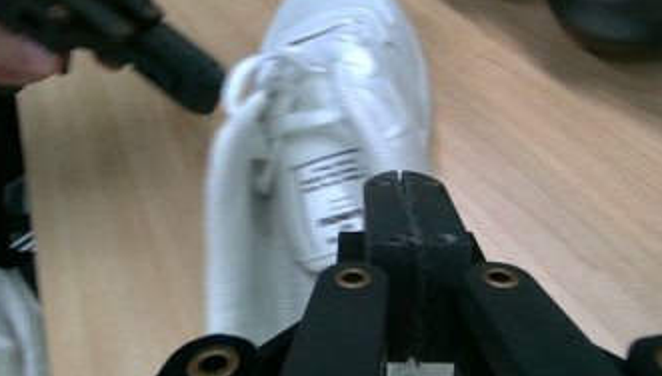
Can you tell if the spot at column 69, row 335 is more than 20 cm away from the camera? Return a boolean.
True

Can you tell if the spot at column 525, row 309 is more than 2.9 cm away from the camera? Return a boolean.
True

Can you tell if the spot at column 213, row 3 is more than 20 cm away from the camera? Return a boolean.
True

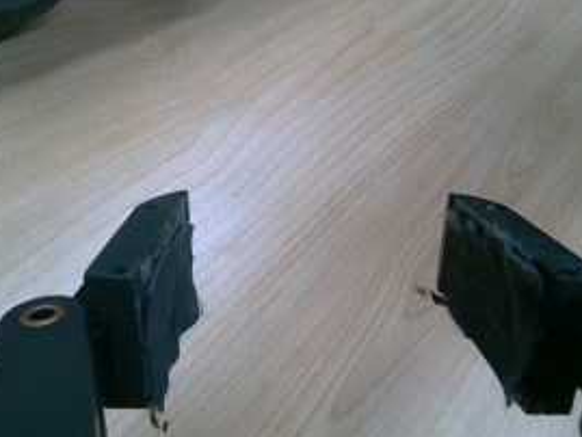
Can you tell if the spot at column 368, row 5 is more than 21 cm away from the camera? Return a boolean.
True

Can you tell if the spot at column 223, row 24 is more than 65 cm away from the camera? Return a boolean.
False

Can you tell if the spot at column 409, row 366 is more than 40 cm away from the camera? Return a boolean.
False

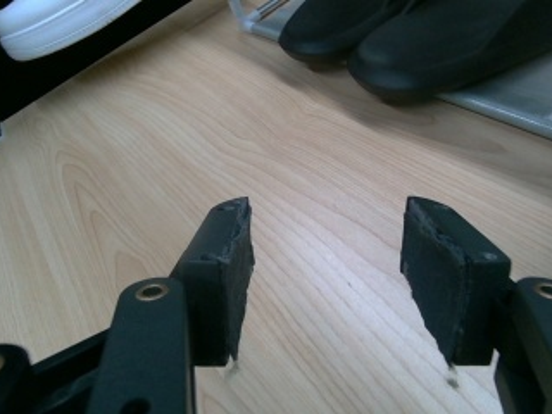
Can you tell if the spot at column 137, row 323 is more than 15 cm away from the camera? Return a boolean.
False

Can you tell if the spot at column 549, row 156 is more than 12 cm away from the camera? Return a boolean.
True

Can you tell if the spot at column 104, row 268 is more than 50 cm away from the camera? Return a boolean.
False

